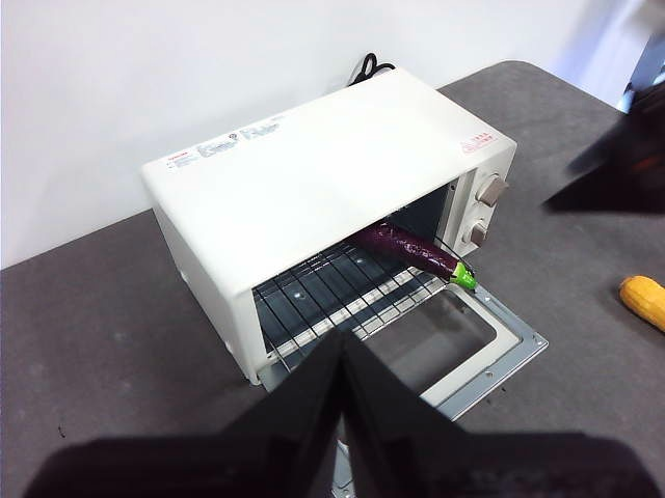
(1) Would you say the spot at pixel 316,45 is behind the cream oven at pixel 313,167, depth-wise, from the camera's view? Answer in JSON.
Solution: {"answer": true}
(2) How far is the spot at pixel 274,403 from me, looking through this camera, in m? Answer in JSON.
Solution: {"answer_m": 0.089}
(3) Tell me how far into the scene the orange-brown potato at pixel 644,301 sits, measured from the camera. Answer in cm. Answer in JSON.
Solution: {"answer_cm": 59.7}
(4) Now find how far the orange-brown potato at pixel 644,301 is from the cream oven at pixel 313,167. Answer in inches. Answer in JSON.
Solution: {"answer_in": 17.7}
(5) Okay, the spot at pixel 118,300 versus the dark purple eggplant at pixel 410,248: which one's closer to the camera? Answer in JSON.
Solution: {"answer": "dark purple eggplant at pixel 410,248"}
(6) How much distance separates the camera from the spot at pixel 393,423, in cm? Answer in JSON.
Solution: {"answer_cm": 8.1}
